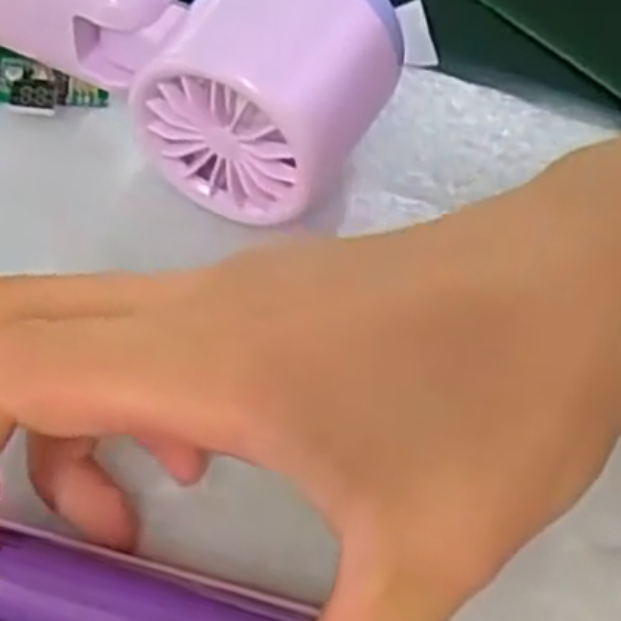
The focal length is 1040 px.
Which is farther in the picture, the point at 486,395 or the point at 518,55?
the point at 518,55

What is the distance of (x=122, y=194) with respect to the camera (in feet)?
0.930

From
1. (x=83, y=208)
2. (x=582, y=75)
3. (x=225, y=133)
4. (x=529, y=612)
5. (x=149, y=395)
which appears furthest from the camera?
(x=582, y=75)

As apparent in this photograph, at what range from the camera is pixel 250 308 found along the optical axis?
0.578ft

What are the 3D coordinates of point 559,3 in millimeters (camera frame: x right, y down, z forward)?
(88, -109, 365)

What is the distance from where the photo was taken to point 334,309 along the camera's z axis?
176mm

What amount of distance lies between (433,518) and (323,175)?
0.103 metres

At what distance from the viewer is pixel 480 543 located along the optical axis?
0.180 m

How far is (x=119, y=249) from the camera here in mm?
274

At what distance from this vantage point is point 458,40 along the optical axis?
347mm

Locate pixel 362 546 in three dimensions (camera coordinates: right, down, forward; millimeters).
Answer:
(9, 40, 181)

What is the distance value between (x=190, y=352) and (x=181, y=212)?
11.4 cm

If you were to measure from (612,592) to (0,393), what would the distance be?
0.443 feet

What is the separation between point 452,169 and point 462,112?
22 millimetres

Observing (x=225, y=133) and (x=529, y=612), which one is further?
(x=225, y=133)

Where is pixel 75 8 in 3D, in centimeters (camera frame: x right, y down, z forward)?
(-6.1, -7.8, 26.3)

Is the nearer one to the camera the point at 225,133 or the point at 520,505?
the point at 520,505

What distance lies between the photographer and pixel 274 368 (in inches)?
6.70

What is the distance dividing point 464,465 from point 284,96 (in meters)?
0.106

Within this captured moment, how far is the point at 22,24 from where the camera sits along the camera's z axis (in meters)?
0.279

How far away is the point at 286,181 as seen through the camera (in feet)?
0.834

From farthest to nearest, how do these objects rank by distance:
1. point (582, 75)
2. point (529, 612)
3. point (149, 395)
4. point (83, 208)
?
point (582, 75), point (83, 208), point (529, 612), point (149, 395)

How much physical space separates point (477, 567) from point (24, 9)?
7.43 inches
